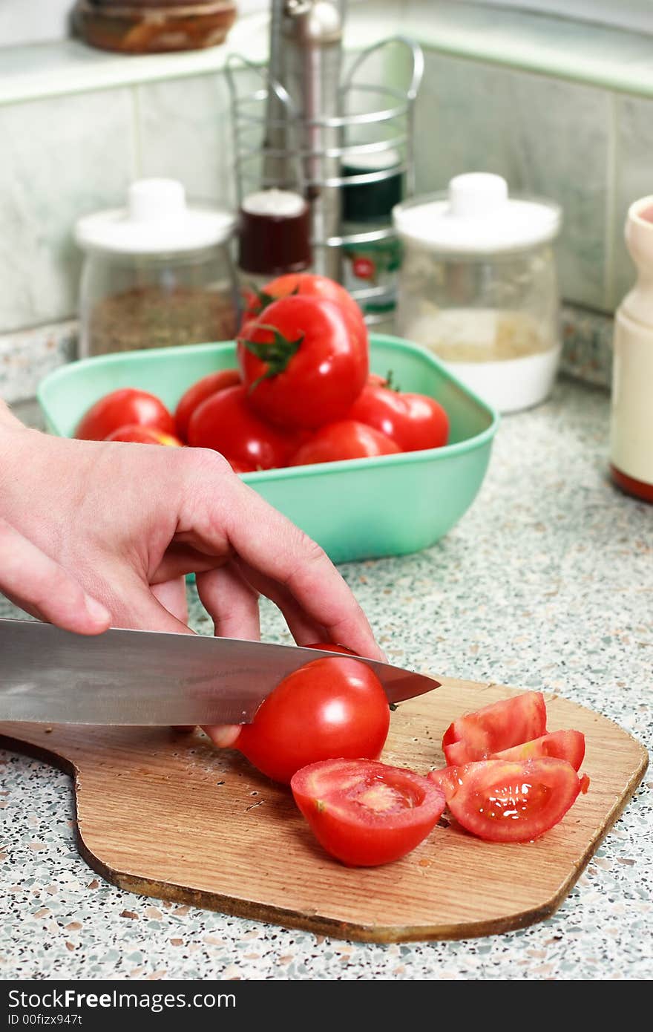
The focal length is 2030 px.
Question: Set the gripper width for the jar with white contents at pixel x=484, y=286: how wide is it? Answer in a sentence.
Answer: I'd put it at 10.3 centimetres.

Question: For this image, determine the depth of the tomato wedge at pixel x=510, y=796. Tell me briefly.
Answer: Depth: 87.2 centimetres.

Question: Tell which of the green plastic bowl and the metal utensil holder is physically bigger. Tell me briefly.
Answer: the green plastic bowl

